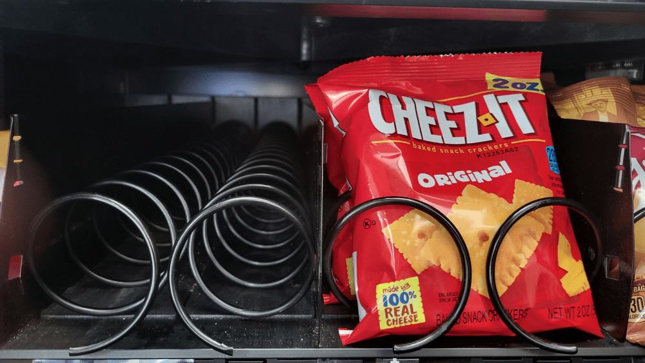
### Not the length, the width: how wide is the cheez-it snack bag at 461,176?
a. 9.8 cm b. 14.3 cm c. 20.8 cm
b

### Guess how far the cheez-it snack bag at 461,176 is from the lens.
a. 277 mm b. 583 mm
a

